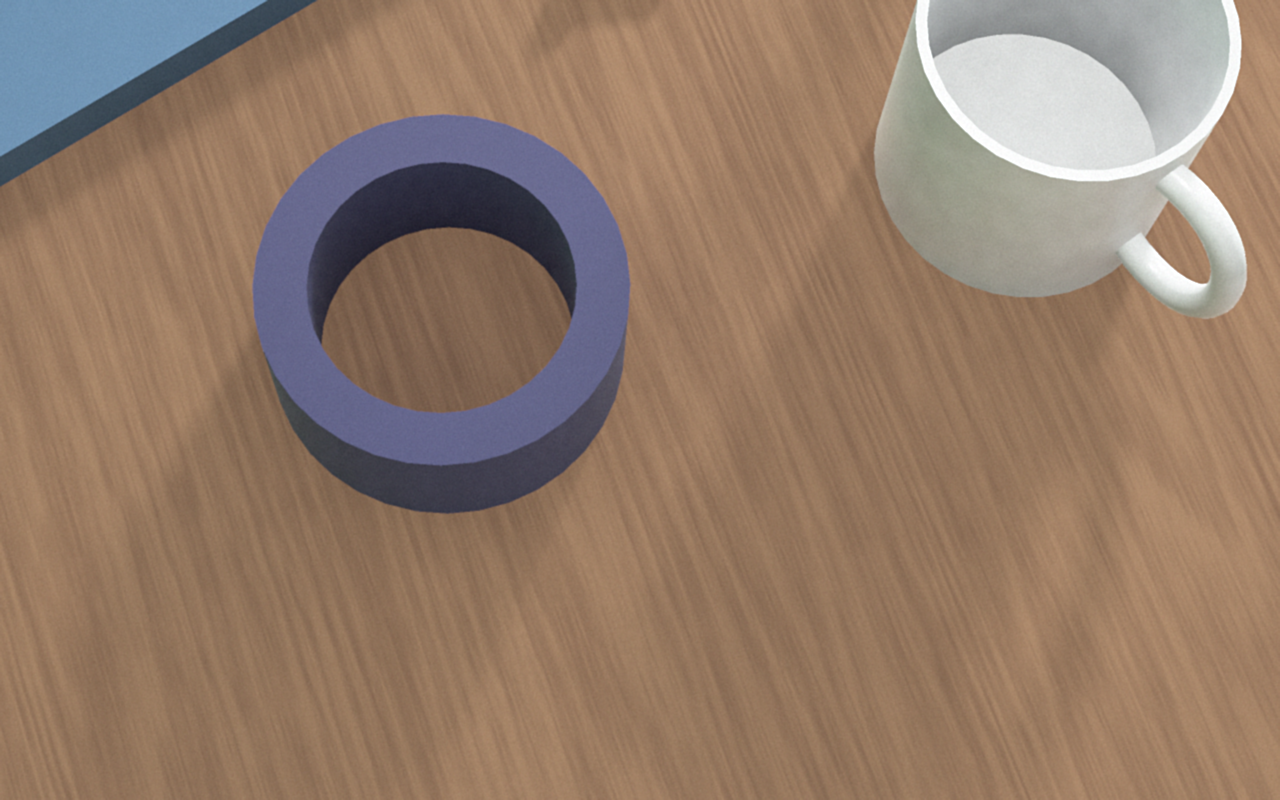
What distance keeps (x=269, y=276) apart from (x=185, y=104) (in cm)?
9.7

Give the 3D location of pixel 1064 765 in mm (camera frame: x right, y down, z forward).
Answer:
(122, 105, 674)

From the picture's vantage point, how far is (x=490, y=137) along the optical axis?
26.69 inches

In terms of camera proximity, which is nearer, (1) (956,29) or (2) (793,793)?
(2) (793,793)

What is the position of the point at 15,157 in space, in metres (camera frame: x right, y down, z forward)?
(-0.188, -0.073, 0.710)

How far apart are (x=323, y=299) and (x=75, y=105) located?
0.097m

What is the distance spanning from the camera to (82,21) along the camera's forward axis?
2.360 ft

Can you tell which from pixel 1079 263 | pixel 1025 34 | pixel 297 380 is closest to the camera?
pixel 297 380

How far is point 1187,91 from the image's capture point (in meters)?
0.697

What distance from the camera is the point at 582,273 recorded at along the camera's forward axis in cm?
66.6

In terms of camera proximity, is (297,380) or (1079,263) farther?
(1079,263)

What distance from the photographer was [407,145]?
67.6 cm

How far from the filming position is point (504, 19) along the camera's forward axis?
74.4cm

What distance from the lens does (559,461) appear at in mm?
683

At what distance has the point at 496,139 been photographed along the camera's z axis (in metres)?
0.678

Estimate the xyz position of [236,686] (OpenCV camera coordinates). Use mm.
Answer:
(-115, 82, 672)

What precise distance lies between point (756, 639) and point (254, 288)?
0.176 meters

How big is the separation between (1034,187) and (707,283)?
0.115 metres

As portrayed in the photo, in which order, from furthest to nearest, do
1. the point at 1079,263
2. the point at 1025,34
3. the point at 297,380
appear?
the point at 1025,34
the point at 1079,263
the point at 297,380

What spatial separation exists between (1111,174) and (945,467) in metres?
0.109

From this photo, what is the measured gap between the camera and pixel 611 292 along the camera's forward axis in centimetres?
66.4

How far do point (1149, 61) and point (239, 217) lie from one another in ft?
0.925
